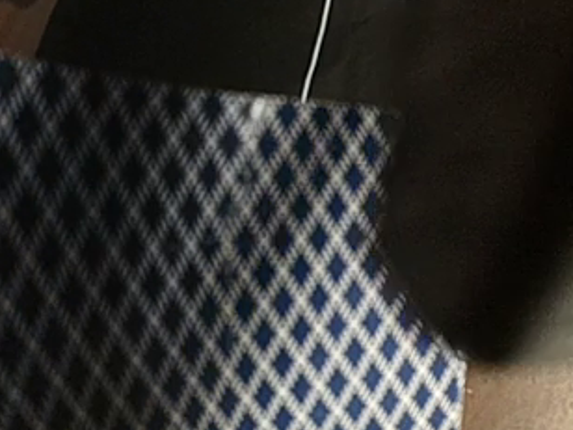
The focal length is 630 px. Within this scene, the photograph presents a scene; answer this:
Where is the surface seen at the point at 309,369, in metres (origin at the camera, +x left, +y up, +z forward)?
(-0.002, -0.015, 0.059)

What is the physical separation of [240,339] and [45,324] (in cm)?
1.8

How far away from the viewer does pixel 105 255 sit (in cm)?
4.9

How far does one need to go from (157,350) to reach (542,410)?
9.68 inches

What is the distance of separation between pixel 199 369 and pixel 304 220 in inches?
0.66

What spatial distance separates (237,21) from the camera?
0.305 m

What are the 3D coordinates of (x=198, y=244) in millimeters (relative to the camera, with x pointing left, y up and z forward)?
(8, -3, 53)

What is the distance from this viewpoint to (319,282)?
0.059 m

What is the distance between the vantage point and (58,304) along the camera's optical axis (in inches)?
1.82

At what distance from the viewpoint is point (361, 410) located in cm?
6.2

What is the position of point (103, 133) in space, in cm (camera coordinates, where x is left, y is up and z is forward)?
(1.5, 0.6, 4.8)

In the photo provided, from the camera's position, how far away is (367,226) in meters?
0.062

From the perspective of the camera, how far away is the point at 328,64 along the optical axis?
0.957 feet

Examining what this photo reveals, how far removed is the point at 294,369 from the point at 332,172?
19mm

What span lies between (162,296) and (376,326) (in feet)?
0.075

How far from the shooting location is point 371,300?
62mm

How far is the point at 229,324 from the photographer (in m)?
0.055
